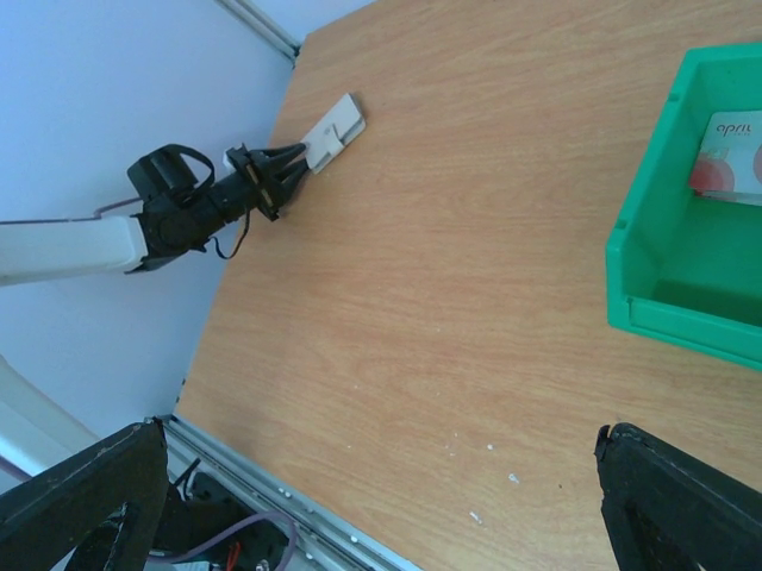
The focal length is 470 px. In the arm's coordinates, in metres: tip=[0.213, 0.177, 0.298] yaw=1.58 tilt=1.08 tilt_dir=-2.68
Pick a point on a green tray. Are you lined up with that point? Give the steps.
Green tray: pixel (684, 252)
Spot straight below the gripper: (673, 492)
Offset right in the picture ≈ 0.046 m
Offset up in the picture ≈ 0.156 m
Picture right, in the arm's axes = (cos(yaw), sin(yaw)) = (cos(1.58), sin(1.58)) = (-0.009, 1.000)
Picture up, in the arm's axes = (-sin(yaw), cos(yaw)) = (-1.000, -0.009)
Move = offset right × picture right + offset up × picture up = 0.046 × (-0.009, 1.000) + 0.156 × (-1.000, -0.009) = (-0.156, 0.045) m
New position = tip + move = (0.213, 0.177) + (-0.156, 0.045) = (0.057, 0.222) m
Distance to move = √((-0.156)² + 0.045²) = 0.162 m
Lined up (within 0.02 m)? 0.162 ≥ 0.02, so no
